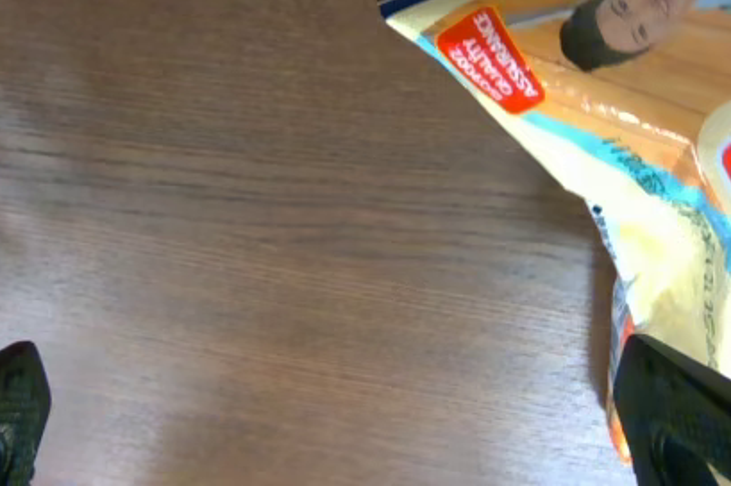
**Question:** Give the distance from the end effector fingertips to the red label at (474, 41). Answer in centimeters.
**Answer:** About 8.8 centimeters from the red label at (474, 41).

**Question:** Am I to the right of the bag at (674, 41), meaning I should slide left? Answer yes or no.
**Answer:** no

**Question:** Where does the bag at (674, 41) lie vertically with respect to the gripper's line of approach, according to the wrist camera in centimeters?
**Answer:** Looks like 3.9 centimeters up.

**Question:** how much further does the gripper need to advance to be level with the bag at (674, 41)
Answer in centimeters.
**Answer:** 6.2 centimeters in the pointing direction.

